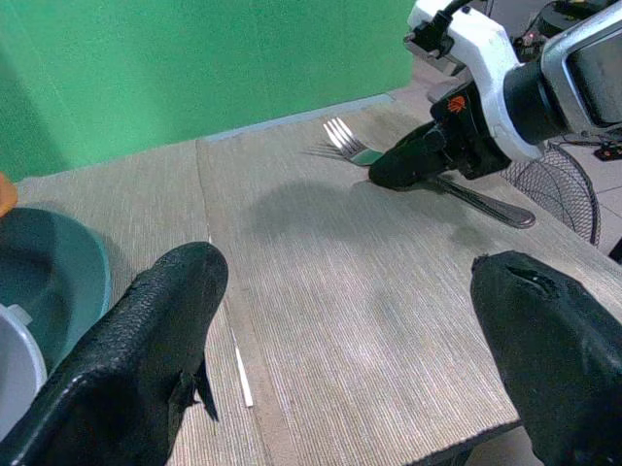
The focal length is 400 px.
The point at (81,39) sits 12.7 in from the camera.
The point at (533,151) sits 9.2 in from the camera.
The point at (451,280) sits 9.9 in from the camera.
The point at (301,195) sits 12.9 in from the camera.
